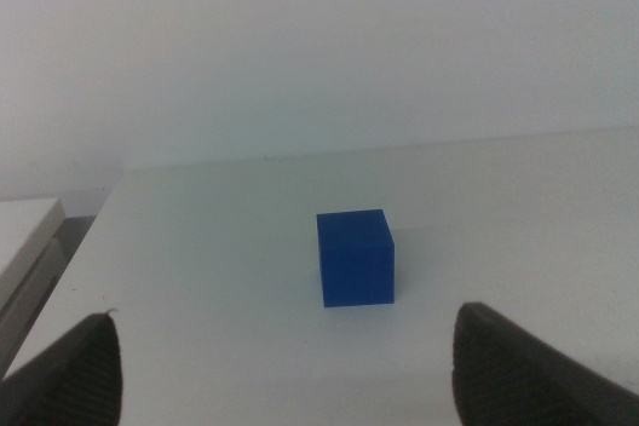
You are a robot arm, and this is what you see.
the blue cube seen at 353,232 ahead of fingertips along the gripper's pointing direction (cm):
24.9
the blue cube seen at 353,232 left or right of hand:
right
